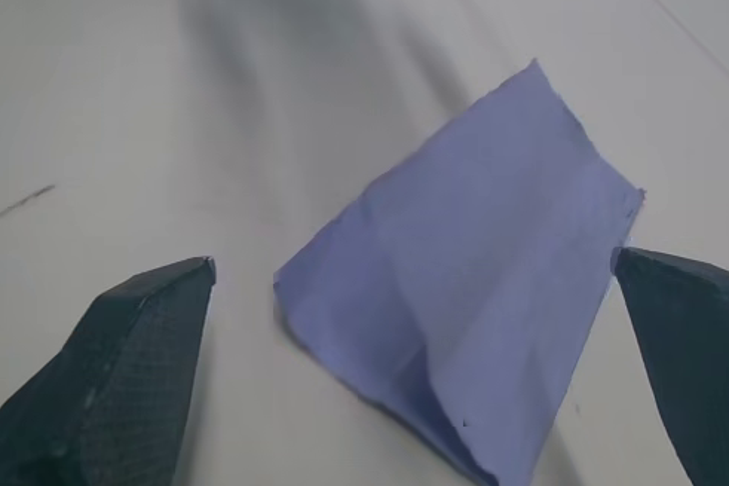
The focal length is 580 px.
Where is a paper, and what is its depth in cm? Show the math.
Location: (480, 265)
Edge pixels: (388, 172), (574, 368)
Size in pixels = √((574 - 388)² + (368 - 172)²) = 270 px
Actual size ≈ 7.1 cm
Depth = focal length · actual size / size in pixels = 580 · 7.1 / 270 = 15.3 cm
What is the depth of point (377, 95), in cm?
19.5
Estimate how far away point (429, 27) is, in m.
0.24
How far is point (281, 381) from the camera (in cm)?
11.5
